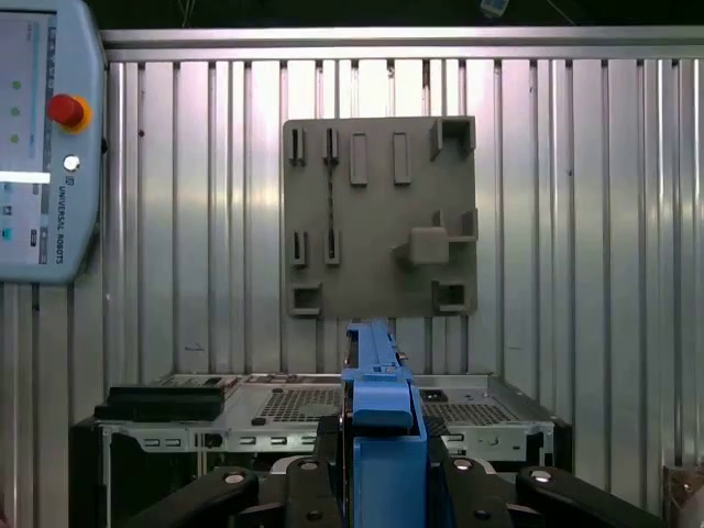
The 3D distance between the teach pendant @ (44, 144) and the fixture plate @ (380, 215) comes to 0.360 m.
From the image, the width of the fixture plate is estimated at 0.204 m.
